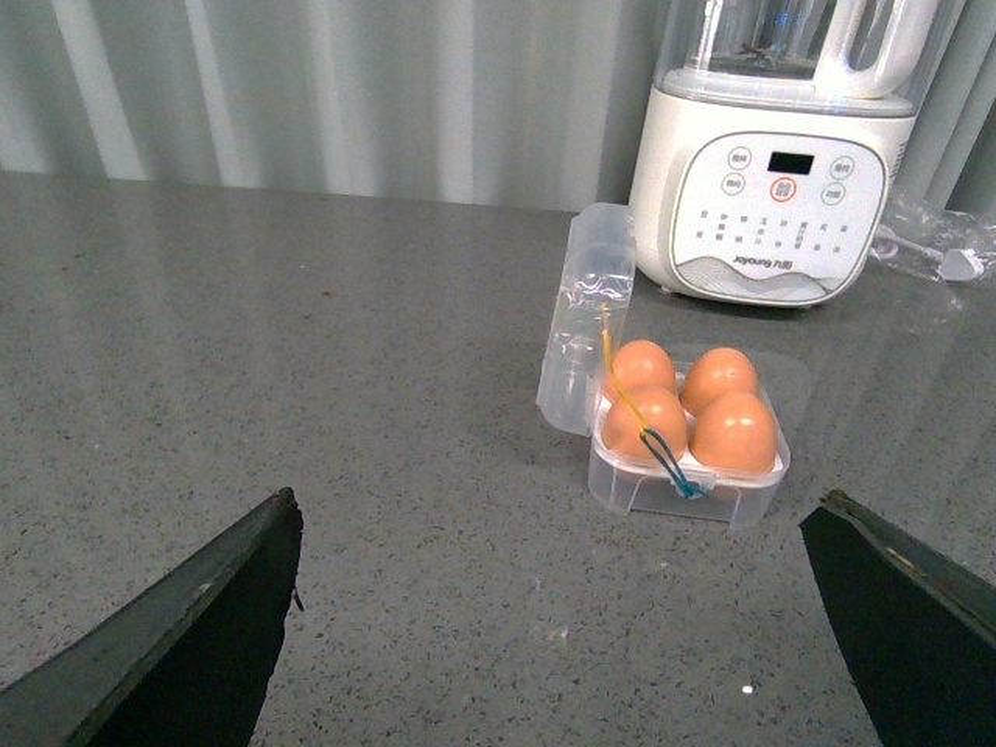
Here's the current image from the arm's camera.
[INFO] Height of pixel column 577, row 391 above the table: 3 inches
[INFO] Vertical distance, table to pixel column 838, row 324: 0 inches
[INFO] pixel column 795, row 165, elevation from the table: 5 inches
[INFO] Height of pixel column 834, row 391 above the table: 0 inches
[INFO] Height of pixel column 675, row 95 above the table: 7 inches
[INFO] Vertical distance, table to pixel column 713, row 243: 3 inches
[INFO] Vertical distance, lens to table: 9 inches
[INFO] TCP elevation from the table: 6 inches
